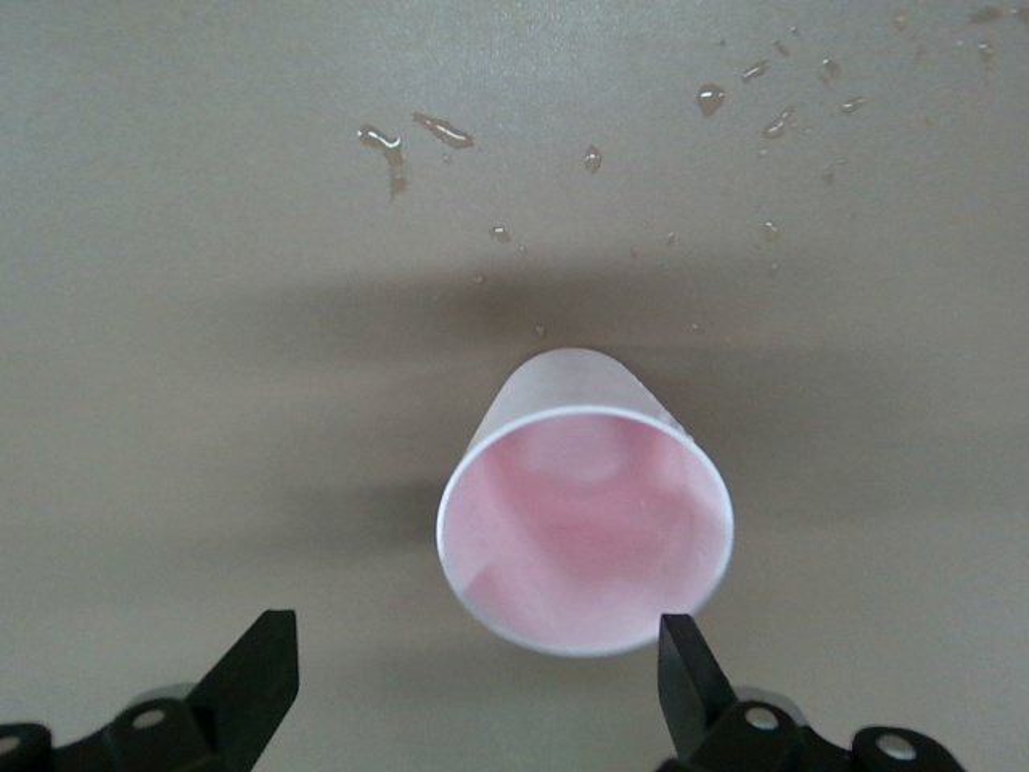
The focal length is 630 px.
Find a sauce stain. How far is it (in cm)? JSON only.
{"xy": [441, 129], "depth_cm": 20.1}
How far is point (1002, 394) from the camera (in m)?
0.230
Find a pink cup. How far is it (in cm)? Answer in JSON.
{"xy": [563, 571], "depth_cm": 19.2}
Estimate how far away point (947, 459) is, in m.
0.239
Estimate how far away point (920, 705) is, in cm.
28.2
